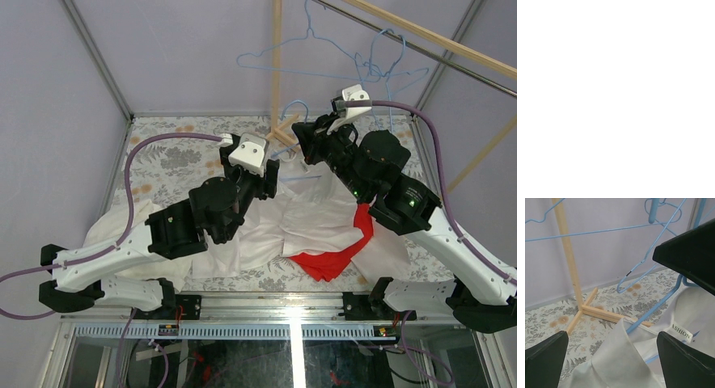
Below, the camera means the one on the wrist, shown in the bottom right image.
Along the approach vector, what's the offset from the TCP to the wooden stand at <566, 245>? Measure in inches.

15.5 inches

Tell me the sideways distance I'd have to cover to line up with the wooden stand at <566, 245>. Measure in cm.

left: 13.6 centimetres

